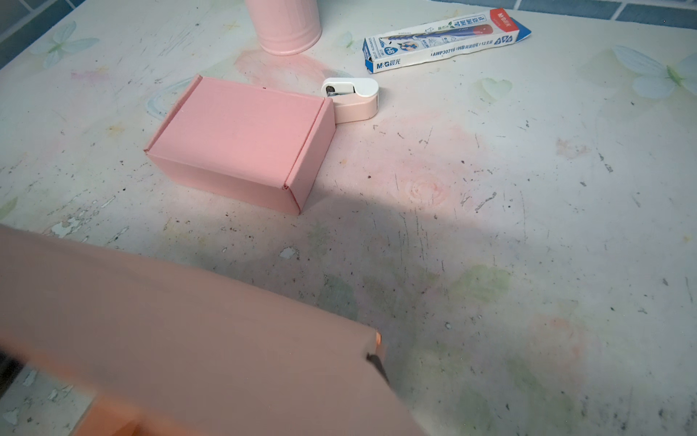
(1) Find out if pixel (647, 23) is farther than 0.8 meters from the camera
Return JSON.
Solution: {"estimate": false}
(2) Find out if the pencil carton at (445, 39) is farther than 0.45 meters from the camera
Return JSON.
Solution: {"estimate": false}
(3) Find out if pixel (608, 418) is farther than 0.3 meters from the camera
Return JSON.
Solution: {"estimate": false}
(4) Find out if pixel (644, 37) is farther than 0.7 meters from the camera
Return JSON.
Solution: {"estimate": false}
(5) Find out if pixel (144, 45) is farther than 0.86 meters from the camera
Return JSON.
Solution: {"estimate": false}
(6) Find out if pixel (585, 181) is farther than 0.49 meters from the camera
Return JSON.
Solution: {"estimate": false}
